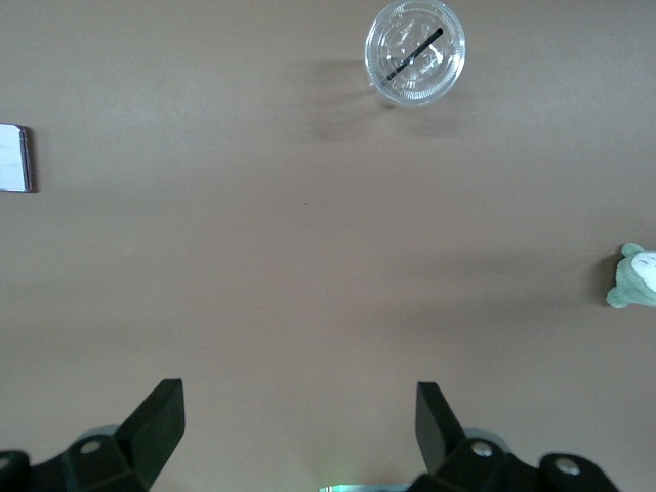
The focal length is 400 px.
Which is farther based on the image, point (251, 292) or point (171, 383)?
point (251, 292)

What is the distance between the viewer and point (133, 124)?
52.6cm

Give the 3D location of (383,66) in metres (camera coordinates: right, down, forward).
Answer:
(0.052, -0.177, 0.386)

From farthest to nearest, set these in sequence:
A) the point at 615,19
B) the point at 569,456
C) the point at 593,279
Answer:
the point at 593,279, the point at 615,19, the point at 569,456

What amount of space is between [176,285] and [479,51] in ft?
1.72

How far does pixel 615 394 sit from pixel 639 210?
29.1 cm

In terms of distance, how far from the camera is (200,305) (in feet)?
1.91

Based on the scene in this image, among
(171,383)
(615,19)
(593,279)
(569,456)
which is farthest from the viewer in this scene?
(593,279)

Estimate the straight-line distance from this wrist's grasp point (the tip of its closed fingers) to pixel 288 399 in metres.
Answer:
0.49

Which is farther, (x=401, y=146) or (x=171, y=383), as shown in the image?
(x=401, y=146)

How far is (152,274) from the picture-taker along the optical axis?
57.0cm

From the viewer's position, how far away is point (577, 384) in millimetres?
615

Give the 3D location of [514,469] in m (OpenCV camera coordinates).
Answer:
(0.047, 0.058, 0.102)

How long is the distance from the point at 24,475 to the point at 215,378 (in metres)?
0.53

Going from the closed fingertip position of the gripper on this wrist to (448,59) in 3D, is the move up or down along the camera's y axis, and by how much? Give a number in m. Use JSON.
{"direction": "up", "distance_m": 0.243}

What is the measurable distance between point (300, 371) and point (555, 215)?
0.43 meters

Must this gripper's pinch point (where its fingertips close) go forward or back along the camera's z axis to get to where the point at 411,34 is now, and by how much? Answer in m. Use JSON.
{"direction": "forward", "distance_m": 0.218}

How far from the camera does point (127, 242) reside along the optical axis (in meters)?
0.56

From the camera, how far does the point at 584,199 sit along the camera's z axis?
21.86 inches

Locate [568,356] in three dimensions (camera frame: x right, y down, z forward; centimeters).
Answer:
(36.6, 16.7, 60.5)

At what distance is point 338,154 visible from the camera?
53.8 centimetres

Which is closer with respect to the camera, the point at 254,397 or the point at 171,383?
the point at 171,383

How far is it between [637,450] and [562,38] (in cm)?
64.7

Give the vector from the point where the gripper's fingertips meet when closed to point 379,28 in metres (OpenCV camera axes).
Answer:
(0.058, -0.269, 0.212)

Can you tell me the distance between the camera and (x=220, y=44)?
0.51m

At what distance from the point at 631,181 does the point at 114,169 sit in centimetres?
71.9

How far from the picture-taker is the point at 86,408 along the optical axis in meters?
0.61
